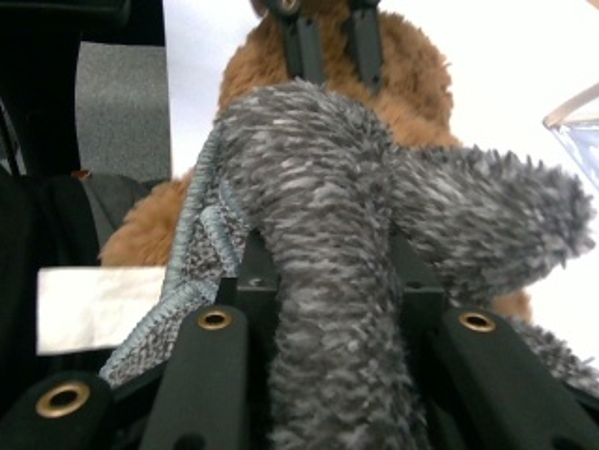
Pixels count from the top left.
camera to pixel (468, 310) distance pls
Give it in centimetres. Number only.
7.3
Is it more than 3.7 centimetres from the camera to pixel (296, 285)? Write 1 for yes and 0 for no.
1
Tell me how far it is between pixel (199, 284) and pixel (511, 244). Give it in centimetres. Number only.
7.3
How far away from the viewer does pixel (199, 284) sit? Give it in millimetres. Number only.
98
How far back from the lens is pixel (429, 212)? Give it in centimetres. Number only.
9.7
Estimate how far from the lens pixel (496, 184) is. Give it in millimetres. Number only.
98
